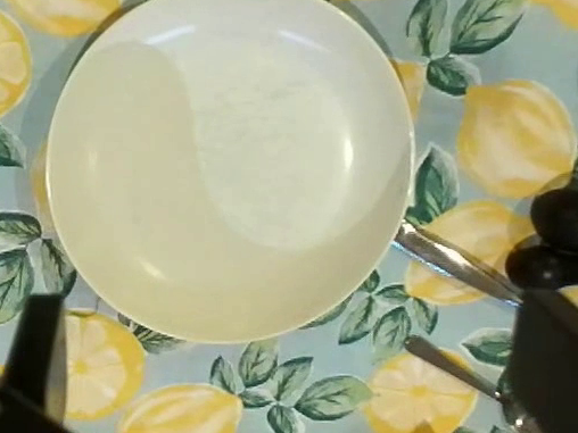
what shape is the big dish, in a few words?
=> Round and shallow
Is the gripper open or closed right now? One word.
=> Open
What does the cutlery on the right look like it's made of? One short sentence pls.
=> It looks like it's made of shiny metal.
Estimate the distance that separates the surface at column 80, row 258 and the metal handle near column 455, row 264. Answer in centimetres. Roughly is fine. Tell me briefly.
=> Straight line: 24 centimeters.
